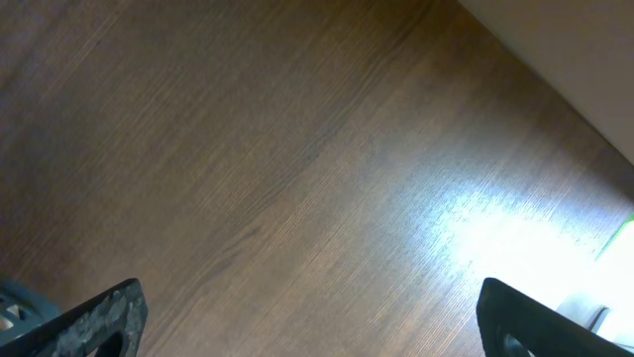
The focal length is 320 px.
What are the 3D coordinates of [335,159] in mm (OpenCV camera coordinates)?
(26, -22, 391)

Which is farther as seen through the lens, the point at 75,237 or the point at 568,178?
the point at 568,178

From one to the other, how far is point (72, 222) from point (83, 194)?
0.112 ft

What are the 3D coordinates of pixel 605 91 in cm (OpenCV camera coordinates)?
(33.5, -9.8, 36.6)

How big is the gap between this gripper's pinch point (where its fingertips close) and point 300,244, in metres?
0.30

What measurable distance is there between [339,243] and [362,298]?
0.251ft

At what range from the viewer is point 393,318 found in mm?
405

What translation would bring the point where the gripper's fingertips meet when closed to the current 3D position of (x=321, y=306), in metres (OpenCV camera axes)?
(0.009, 0.125, 0.301)

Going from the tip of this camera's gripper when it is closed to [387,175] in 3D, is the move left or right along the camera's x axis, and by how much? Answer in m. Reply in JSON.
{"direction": "right", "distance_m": 0.091}

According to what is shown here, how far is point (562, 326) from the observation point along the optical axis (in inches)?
2.59

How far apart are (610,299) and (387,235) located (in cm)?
32.8

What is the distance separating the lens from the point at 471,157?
0.41m

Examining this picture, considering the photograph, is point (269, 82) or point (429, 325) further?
point (429, 325)

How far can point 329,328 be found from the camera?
15.66 inches

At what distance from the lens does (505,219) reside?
415 mm

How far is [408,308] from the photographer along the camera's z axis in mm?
407

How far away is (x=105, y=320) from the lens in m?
0.08

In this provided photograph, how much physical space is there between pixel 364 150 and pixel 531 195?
9.14 inches

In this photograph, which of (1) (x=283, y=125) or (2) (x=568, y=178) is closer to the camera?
(1) (x=283, y=125)

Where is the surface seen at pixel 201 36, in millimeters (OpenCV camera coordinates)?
(-131, -164, 372)

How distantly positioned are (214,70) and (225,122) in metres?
0.06

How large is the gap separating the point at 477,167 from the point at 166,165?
1.255ft

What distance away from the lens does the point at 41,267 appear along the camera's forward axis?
0.36 metres

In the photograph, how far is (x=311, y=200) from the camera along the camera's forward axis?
39.0 cm

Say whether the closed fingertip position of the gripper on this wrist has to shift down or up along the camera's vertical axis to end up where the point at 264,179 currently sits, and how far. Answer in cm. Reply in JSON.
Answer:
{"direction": "up", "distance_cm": 3.2}
